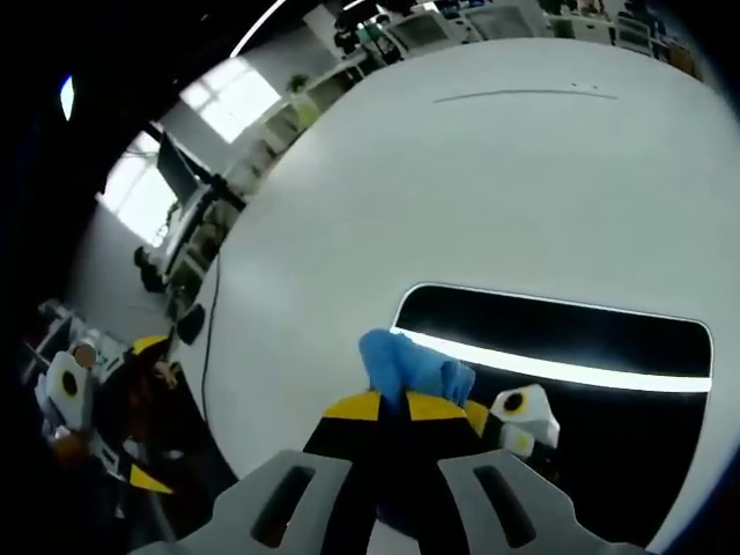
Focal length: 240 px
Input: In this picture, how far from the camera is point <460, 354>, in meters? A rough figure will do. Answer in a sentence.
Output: Along the camera's viewing axis, point <460, 354> is 0.13 m out.
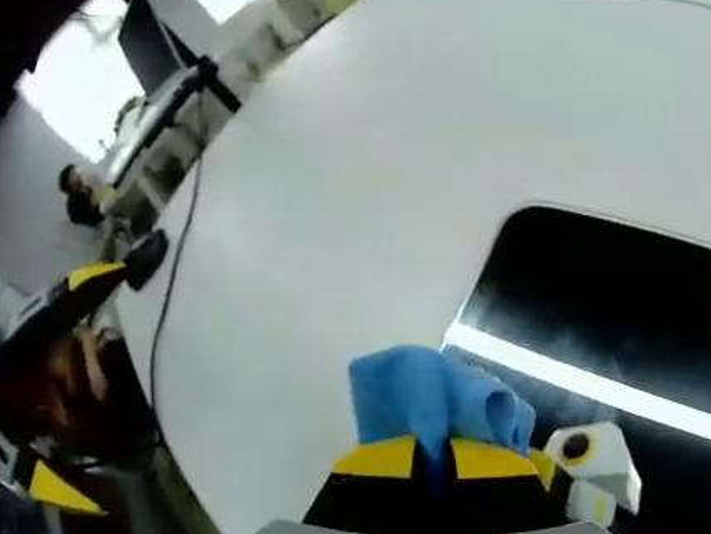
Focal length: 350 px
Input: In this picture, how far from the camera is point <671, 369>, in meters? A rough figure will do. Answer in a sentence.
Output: Along the camera's viewing axis, point <671, 369> is 0.08 m out.
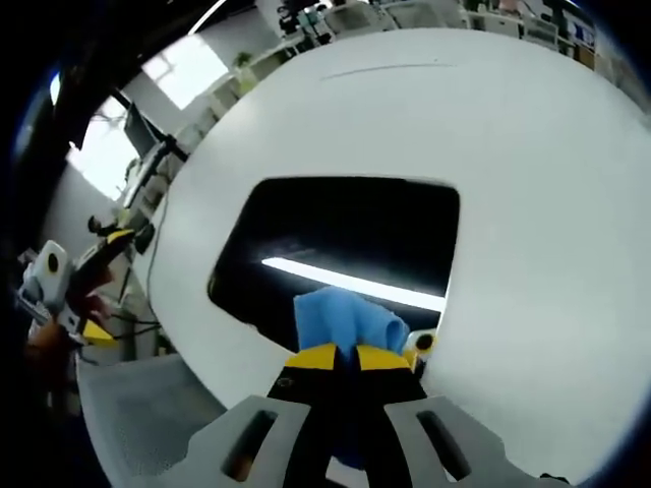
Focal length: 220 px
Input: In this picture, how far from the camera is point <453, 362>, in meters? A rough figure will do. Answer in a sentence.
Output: Along the camera's viewing axis, point <453, 362> is 0.10 m out.
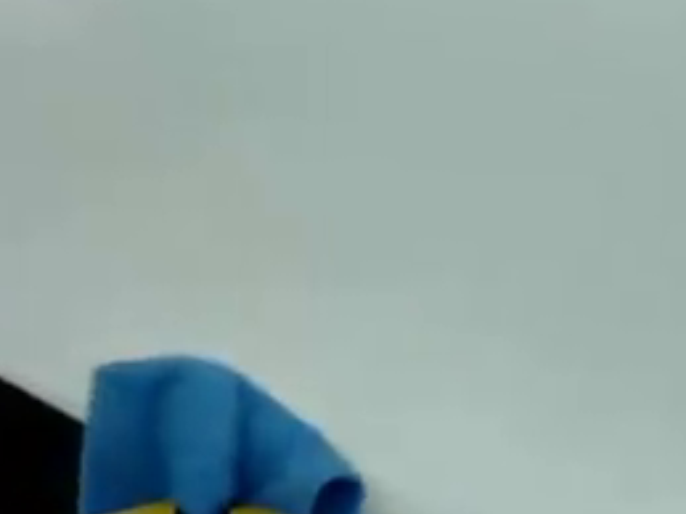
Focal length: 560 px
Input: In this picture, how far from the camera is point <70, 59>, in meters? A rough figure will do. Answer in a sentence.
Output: Along the camera's viewing axis, point <70, 59> is 0.23 m out.
